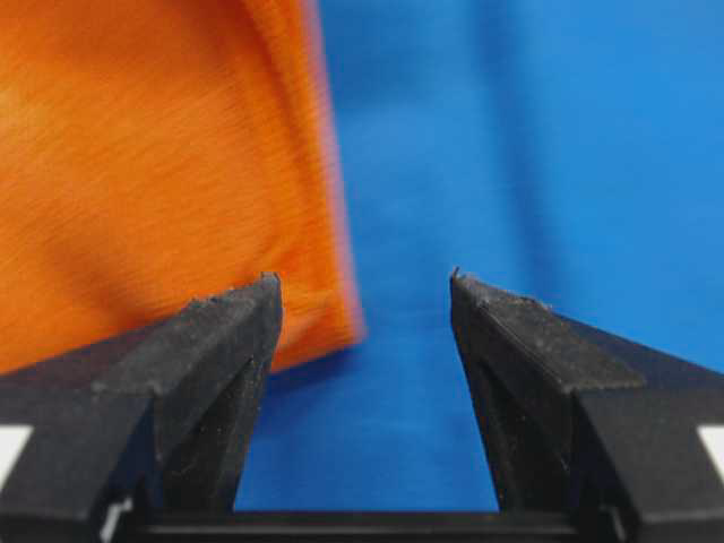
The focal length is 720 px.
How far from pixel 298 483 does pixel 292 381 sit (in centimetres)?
2.8

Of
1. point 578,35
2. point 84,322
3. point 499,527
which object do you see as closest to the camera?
point 499,527

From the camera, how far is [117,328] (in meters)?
0.191

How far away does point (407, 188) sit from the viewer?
21.3 centimetres

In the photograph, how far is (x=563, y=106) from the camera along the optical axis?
216mm

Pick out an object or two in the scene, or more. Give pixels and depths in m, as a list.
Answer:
- towel (158, 171): 0.198 m

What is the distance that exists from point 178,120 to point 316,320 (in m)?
0.070

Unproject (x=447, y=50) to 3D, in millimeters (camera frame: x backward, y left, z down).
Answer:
(-224, -31, -67)

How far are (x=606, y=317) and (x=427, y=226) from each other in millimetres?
56

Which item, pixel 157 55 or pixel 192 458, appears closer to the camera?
pixel 192 458

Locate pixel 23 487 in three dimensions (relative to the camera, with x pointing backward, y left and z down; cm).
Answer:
(-7.5, 3.4, 2.3)

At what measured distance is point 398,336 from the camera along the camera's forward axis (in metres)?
0.203

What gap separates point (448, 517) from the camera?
8.2cm

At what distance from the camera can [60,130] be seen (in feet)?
0.656

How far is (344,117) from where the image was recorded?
0.722ft

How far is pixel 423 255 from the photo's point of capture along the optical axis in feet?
0.682

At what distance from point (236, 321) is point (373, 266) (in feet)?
0.280

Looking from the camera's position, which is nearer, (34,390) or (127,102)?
(34,390)
